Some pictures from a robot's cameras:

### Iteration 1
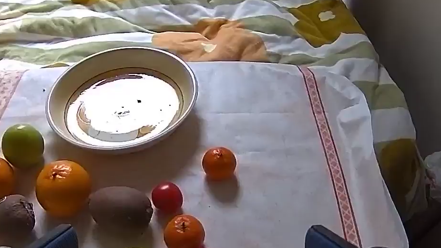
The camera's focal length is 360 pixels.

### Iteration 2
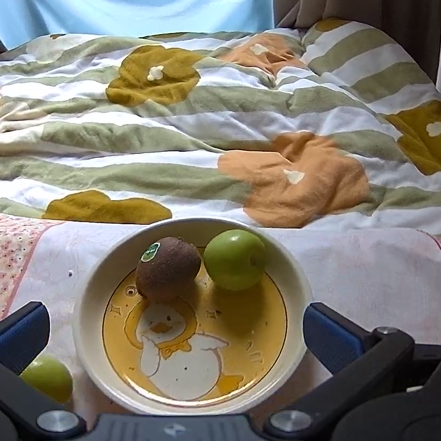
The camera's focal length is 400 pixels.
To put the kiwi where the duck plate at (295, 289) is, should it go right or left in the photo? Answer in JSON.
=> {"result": "right"}
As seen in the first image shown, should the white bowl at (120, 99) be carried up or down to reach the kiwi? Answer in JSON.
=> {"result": "down"}
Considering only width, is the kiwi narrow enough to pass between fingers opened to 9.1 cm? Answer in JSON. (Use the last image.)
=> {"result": true}
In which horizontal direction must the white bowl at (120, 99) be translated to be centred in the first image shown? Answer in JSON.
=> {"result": "right"}
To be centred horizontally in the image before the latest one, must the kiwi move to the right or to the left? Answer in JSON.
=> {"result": "right"}
